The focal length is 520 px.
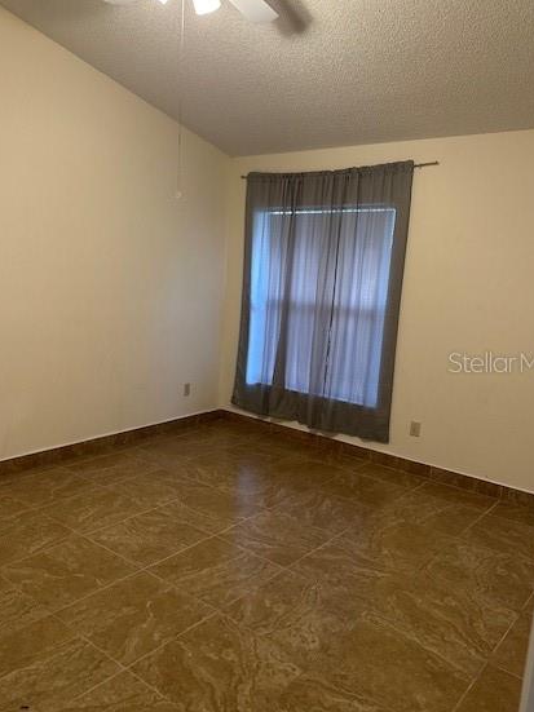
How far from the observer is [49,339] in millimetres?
3483

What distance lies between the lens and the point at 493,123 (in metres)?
3.25

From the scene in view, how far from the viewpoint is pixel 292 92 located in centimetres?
334

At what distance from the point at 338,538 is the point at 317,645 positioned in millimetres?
887

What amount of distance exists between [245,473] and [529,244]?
241 cm

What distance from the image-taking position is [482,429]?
355cm

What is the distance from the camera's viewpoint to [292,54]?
295cm

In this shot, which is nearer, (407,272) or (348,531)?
(348,531)

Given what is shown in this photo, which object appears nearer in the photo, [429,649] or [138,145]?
[429,649]

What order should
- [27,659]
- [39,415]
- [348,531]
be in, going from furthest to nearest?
1. [39,415]
2. [348,531]
3. [27,659]

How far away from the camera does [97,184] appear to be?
3623 mm

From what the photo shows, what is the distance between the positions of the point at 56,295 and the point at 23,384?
63 cm

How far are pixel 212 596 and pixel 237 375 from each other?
2711mm

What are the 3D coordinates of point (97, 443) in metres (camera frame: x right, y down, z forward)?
(-1.28, 0.66, 3.88)

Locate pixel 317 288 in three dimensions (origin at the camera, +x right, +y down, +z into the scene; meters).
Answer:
(0.40, -0.54, 4.16)

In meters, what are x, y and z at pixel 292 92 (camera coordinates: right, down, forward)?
(0.17, -1.69, 3.34)

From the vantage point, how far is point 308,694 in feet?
5.64

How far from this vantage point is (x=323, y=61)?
2958 millimetres

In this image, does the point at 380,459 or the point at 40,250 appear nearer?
the point at 40,250

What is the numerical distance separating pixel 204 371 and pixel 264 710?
334cm

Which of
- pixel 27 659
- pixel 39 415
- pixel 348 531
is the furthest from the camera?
pixel 39 415

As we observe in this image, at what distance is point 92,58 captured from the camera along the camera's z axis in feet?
11.1

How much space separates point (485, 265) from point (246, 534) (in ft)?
7.61
